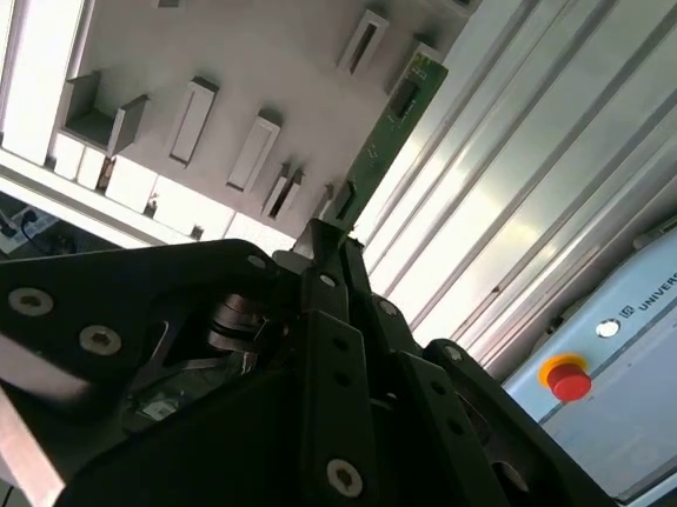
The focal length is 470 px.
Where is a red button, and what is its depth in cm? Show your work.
Pixel: (568, 381)
Opposite edges: (560, 364), (578, 399)
Span in pixels = √((578 - 560)² + (399 - 364)²) = 39 px
Physical span ≈ 3.1 cm
Distance = focal length × physical span / span in pixels = 470 × 3.1 / 39 = 37.4 cm
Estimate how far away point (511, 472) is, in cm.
9.7
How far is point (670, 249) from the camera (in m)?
0.317
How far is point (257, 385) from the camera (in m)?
0.082
